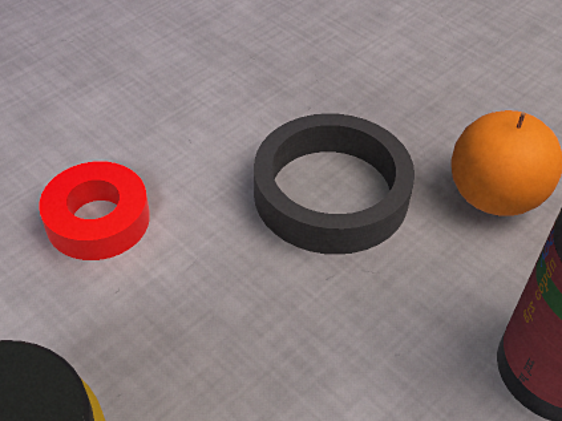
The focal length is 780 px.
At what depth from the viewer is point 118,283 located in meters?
0.45

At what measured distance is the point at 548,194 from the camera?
461mm

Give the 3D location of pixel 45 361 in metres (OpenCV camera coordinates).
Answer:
(-0.092, 0.059, 0.299)

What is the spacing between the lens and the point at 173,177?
504 mm

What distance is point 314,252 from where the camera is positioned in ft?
1.53

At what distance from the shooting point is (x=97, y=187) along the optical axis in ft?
1.57

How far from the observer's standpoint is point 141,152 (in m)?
0.52

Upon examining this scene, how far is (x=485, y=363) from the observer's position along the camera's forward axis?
0.42 m

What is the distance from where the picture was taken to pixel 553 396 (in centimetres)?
38.2

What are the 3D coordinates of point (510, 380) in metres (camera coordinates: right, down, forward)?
(0.119, 0.088, 0.403)

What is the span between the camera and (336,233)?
1.476 ft
